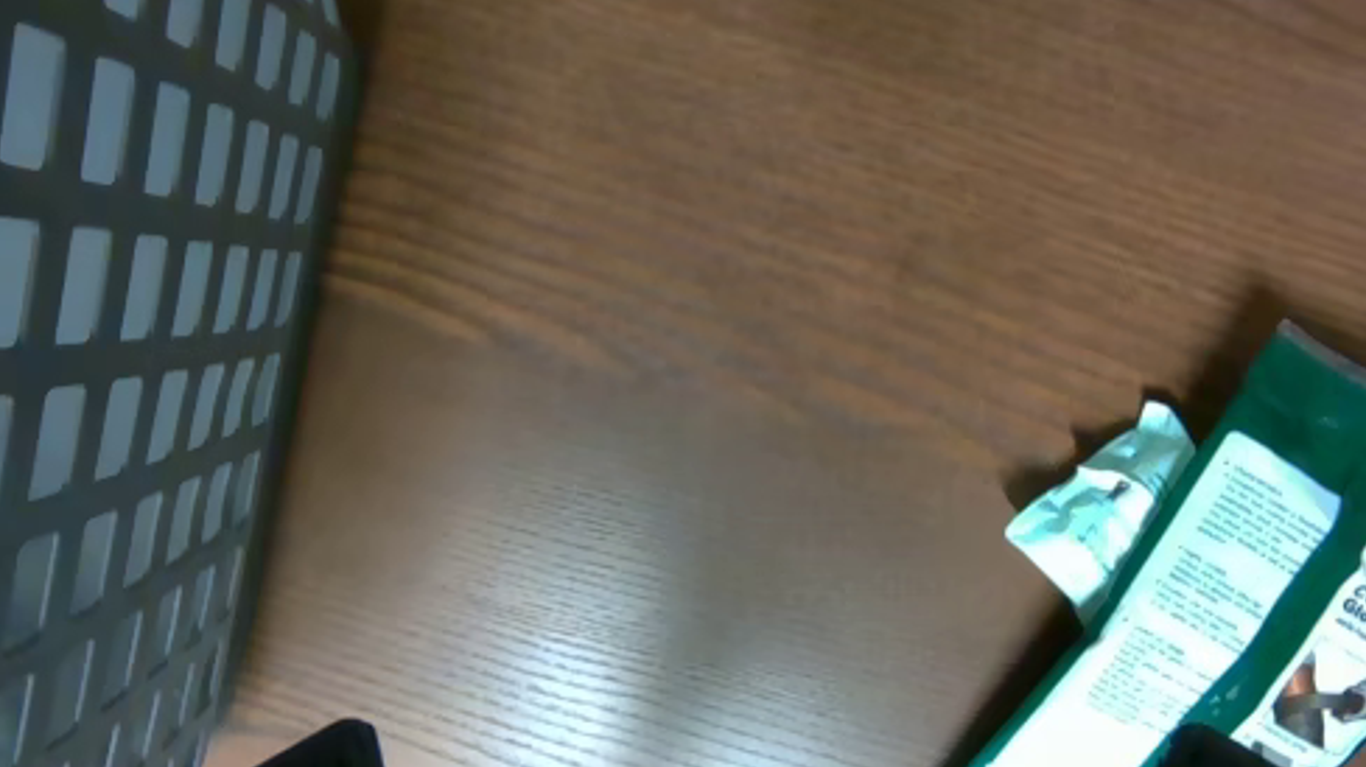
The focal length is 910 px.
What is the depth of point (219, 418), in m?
0.289
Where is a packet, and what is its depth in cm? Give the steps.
Position in the image: (1076, 530)
Edge pixels: (1047, 573), (1191, 444)
Size in the image = sqrt((1191 - 1047)^2 + (573 - 444)^2) = 193 px
Physical size ≈ 7.6 cm
Distance = focal length * physical size / size in the image = 910 * 7.6 / 193 = 35.8 cm
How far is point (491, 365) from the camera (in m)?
0.371
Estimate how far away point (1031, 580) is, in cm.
38.4
